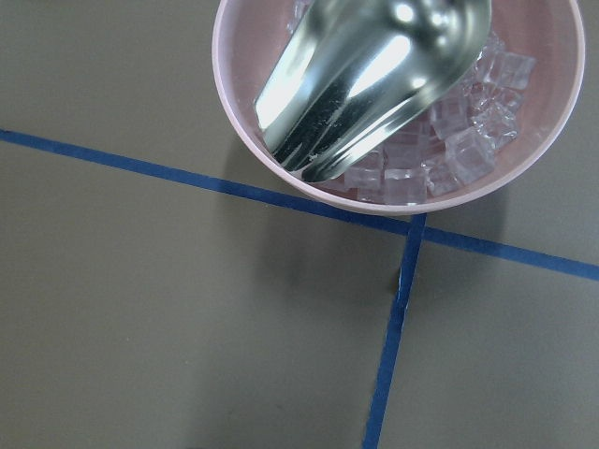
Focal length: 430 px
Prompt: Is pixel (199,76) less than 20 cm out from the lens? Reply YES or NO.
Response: NO

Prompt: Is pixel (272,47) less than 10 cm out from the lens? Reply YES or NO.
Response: NO

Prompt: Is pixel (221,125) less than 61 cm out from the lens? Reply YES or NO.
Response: YES

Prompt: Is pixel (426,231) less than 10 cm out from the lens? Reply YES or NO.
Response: NO

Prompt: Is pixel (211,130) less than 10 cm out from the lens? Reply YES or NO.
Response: NO

